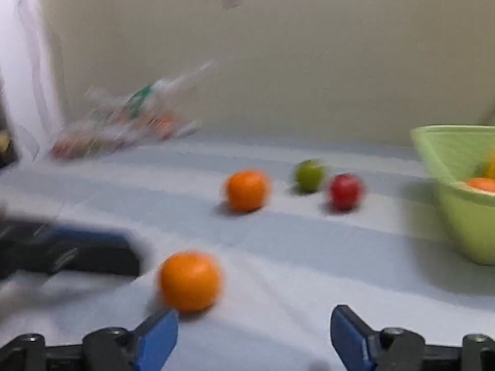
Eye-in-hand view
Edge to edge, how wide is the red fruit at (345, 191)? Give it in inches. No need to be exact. 1 inch
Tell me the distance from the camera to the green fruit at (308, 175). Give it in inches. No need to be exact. 13 inches
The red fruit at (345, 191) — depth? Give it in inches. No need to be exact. 11 inches
